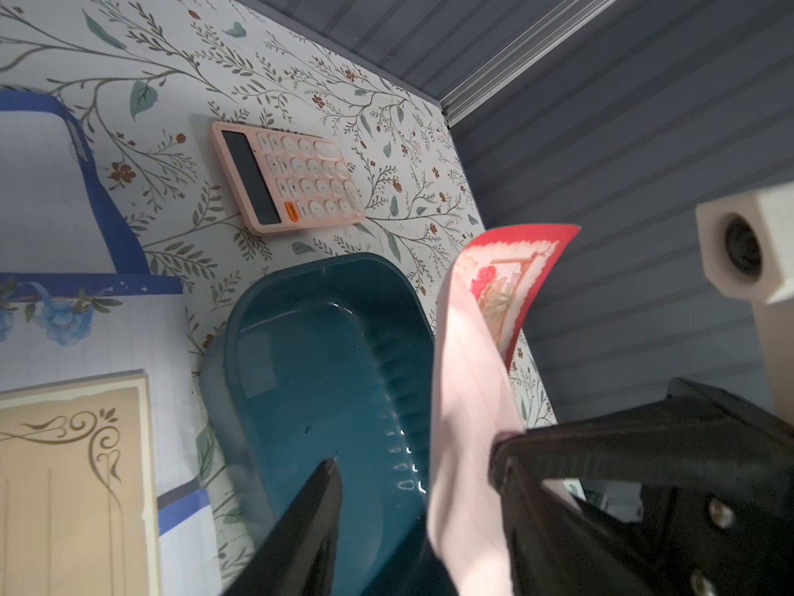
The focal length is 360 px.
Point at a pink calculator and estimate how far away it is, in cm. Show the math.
Pixel: (287, 176)
Endpoints: (283, 132), (295, 231)
Size in the image = sqrt((295 - 283)^2 + (231 - 132)^2) = 100 px
Actual size: about 8.8 cm
Distance = focal length * actual size / size in the image = 360 * 8.8 / 100 = 31.7 cm
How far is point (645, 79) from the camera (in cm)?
55.5
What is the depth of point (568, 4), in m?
0.58
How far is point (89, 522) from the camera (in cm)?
15.9
